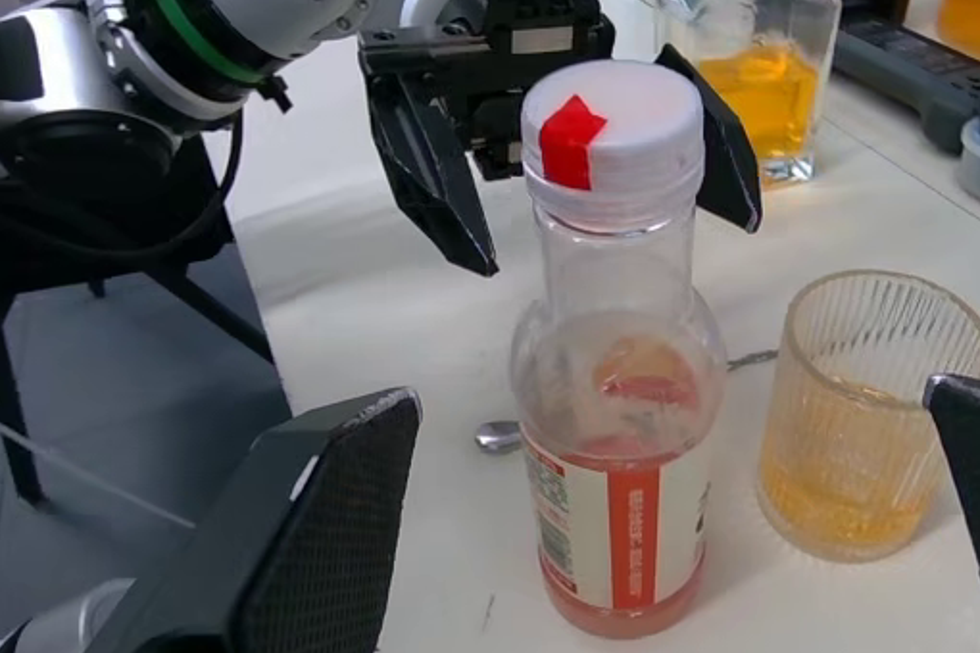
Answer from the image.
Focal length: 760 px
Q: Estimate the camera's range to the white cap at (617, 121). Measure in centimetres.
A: Roughly 14.6 centimetres from the viewpoint.
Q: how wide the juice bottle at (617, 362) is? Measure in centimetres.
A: About 5.5 centimetres.
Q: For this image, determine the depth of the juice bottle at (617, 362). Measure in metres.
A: 0.183 metres, roughly.
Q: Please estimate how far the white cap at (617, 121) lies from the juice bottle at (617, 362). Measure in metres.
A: I get 0.060 metres.
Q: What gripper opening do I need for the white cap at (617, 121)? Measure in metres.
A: It's about 0.037 metres across.
